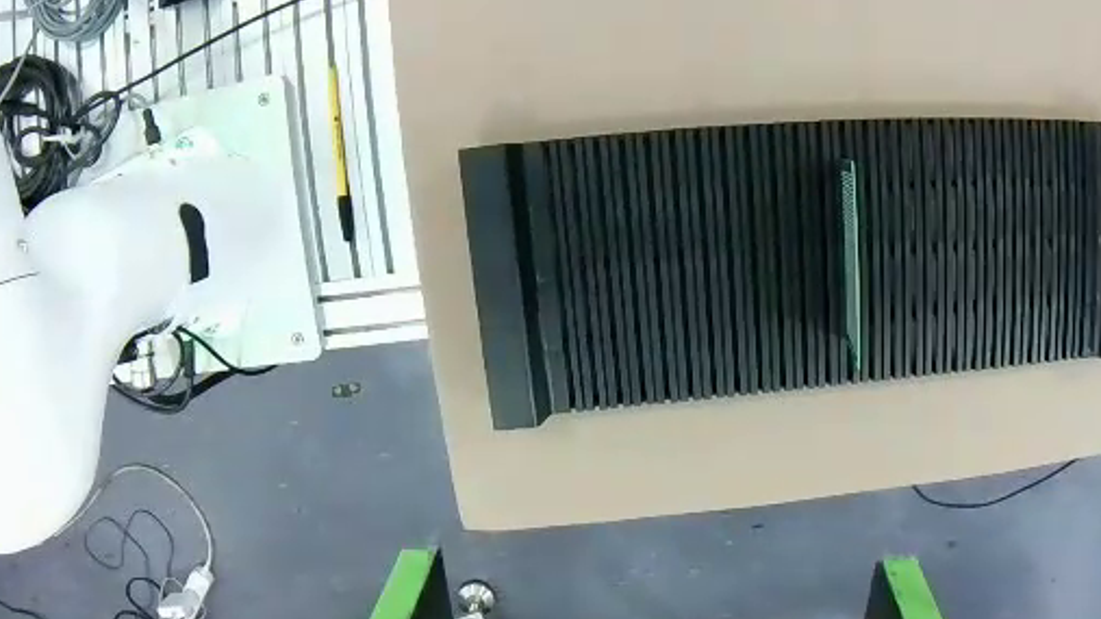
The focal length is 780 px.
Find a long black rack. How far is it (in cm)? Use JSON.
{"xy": [667, 270], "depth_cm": 49.4}
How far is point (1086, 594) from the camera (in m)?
1.728
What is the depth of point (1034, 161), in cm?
48.9
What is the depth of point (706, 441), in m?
0.548
